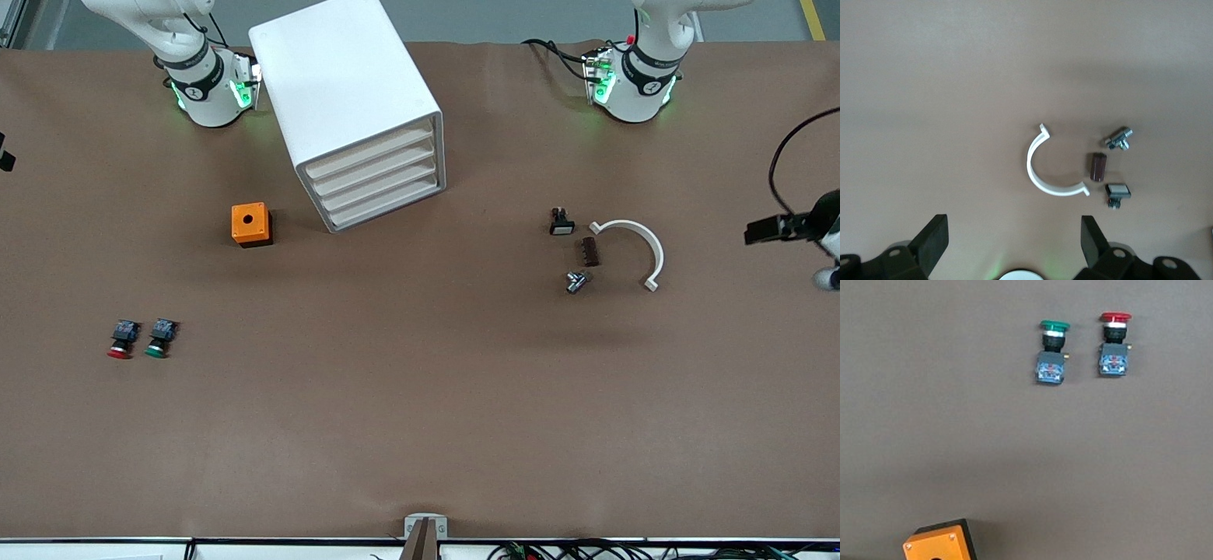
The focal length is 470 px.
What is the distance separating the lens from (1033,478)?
65.2cm

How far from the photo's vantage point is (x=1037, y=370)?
23.98 inches

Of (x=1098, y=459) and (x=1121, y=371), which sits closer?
(x=1121, y=371)

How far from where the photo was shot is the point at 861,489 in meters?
0.676

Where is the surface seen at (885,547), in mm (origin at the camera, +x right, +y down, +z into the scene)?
(-202, 184, 682)

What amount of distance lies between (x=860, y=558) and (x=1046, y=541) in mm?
272

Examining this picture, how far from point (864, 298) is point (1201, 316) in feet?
1.453

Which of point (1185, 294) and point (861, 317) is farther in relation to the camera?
point (861, 317)

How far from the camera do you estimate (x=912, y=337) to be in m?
0.647

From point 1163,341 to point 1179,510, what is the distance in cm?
23.5

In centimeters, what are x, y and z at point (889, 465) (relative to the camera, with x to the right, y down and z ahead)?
(-19.0, 6.5, 66.9)

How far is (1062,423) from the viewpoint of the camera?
2.101 ft

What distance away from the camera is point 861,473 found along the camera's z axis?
673mm

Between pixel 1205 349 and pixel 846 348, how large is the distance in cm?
47.8

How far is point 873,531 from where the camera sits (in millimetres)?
681

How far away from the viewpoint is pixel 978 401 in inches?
25.51

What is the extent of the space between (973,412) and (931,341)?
0.358 ft

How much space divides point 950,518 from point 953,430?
12.5cm

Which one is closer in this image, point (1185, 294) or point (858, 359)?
point (1185, 294)

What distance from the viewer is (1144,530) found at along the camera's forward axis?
64.5 cm

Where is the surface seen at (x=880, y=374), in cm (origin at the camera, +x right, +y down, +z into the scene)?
(-19.5, -6.1, 65.6)
